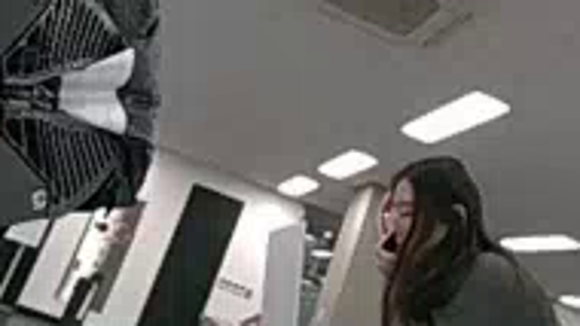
Estimate the distance between the camera and the point at (493, 25). (in metres) A rough figure will do. Digits only.

3.4

How distant is the point at (337, 80) from the point at (404, 272) in metres? A rough figure will do. Digits only.

3.3

Say the depth of the point at (541, 83). (in metres) A rough figure will do. Digits only.

3.7

Which of the point at (529, 105) or the point at (337, 80) is the shorter distance from the camera?

point at (529, 105)

How much distance separates the camera from the point at (511, 38) in metres? A rough figure will do. Digits only.

3.4

Depth to the point at (468, 147), please. (in metres) A rough figure will do. Digits only.

5.0

For the log: distance between the point at (511, 38) and the point at (529, 105) in metres? A rough figure will do. Digits only.

0.7

How far does the point at (404, 272) lie from the point of view of this shot in metres? A rough figure will do. Digits only.

1.5

